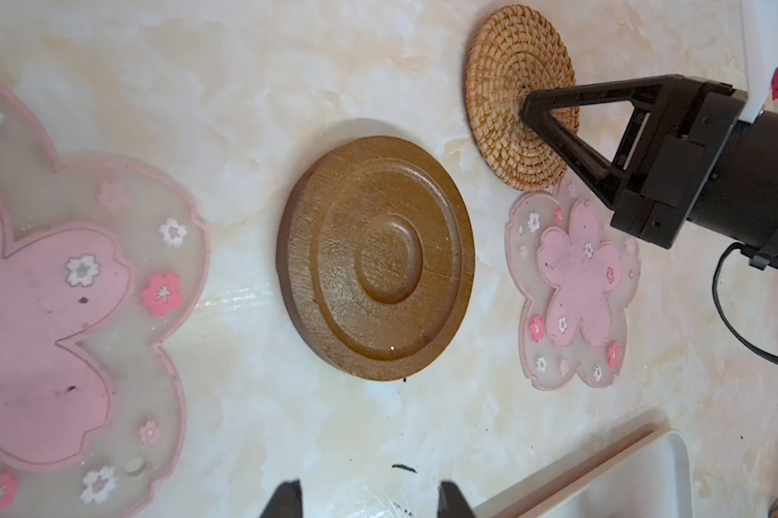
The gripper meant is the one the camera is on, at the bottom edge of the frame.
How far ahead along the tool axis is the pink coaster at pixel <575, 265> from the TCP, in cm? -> Approximately 21.4 centimetres
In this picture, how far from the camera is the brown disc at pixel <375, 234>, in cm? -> Approximately 22.0 centimetres
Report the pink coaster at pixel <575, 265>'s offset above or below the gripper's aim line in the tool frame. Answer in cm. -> 6.8 centimetres down
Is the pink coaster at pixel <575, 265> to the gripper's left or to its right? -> Right
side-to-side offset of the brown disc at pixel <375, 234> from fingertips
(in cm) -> 0.3 centimetres to the right
